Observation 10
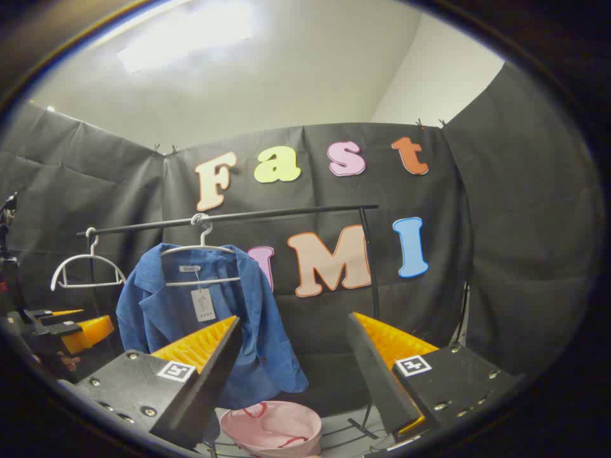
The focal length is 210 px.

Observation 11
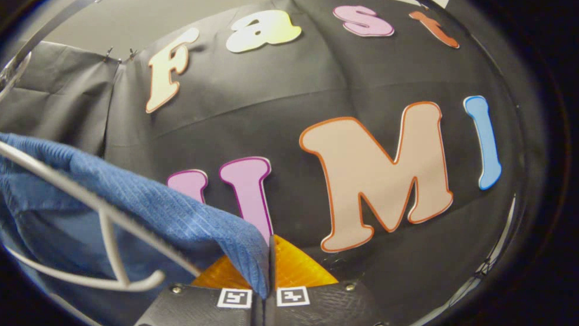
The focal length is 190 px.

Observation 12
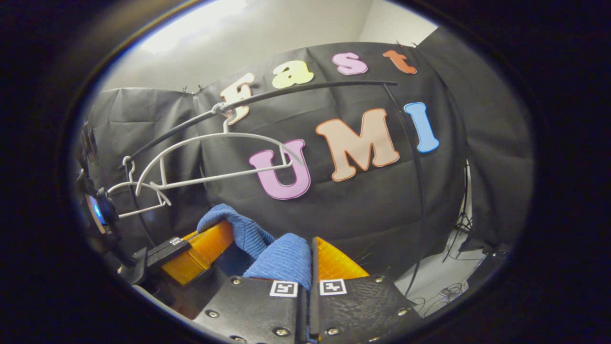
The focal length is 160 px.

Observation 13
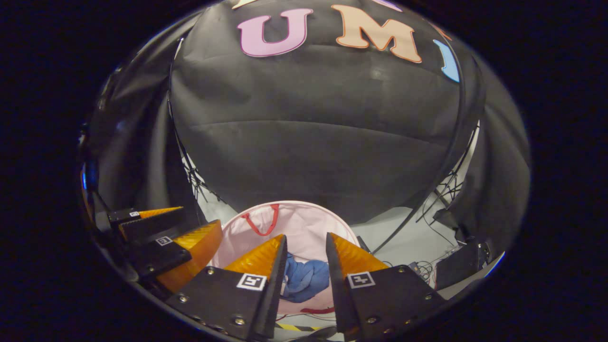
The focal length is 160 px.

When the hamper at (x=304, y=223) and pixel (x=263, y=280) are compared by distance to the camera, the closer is pixel (x=263, y=280).
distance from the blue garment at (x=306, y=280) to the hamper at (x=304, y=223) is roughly 9 in
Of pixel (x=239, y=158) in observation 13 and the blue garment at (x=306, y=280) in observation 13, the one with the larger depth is pixel (x=239, y=158) in observation 13.
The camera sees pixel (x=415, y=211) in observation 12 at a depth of 24 in.
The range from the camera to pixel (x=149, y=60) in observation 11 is 20 in.
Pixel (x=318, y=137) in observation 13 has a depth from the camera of 21 in.
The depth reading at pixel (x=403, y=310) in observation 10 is 30 in.
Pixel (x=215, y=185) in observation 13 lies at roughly 28 in from the camera.
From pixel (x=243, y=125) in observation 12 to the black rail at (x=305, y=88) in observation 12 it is 22 in.
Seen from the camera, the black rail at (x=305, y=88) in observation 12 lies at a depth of 12 in.
